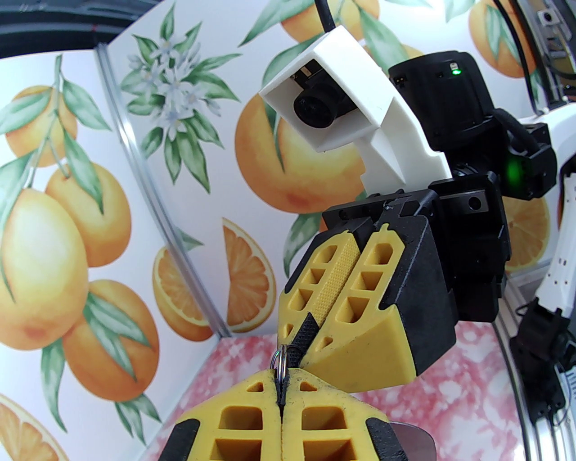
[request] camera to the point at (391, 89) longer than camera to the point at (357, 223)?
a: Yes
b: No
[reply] b
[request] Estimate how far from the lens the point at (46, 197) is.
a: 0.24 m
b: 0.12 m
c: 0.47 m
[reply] c
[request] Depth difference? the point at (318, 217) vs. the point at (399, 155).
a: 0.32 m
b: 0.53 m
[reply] b
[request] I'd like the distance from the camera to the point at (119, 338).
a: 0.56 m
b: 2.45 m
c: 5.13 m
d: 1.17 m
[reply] a
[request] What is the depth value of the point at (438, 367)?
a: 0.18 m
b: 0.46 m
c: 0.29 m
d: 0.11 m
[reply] b
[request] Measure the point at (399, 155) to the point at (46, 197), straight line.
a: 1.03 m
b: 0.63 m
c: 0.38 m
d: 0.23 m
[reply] b
